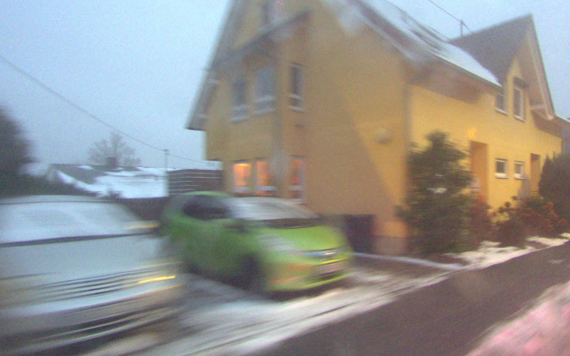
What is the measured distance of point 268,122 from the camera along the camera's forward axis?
11037 millimetres

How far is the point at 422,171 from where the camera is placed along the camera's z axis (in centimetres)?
795

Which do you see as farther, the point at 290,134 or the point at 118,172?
the point at 118,172

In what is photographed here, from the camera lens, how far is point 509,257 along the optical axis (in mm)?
7837

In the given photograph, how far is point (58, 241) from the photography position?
143 inches

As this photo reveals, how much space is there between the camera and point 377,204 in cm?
900

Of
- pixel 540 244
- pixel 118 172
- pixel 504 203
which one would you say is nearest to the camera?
pixel 540 244

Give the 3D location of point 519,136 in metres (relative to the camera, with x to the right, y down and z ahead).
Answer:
(8.95, -1.51, 13.57)

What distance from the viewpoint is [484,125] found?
11.4 metres

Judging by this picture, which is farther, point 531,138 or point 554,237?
point 531,138

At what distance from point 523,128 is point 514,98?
6.11 ft

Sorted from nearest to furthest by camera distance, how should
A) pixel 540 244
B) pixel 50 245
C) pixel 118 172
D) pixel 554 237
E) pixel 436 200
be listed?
pixel 50 245 < pixel 436 200 < pixel 540 244 < pixel 554 237 < pixel 118 172

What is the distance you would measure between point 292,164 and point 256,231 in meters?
6.17

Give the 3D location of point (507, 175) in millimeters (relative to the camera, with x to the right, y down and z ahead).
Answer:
(7847, -85, 12485)

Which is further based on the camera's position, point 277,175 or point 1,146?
point 277,175

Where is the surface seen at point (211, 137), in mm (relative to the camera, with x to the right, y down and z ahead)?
(-3250, -1695, 15723)

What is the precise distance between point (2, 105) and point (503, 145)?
1574cm

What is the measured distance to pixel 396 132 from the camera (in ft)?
28.2

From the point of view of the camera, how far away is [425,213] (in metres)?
7.62

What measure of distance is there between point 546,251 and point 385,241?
3.92 m

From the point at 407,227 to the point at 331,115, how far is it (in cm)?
373

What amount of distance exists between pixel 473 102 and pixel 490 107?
4.35ft

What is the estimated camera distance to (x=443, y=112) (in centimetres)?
968
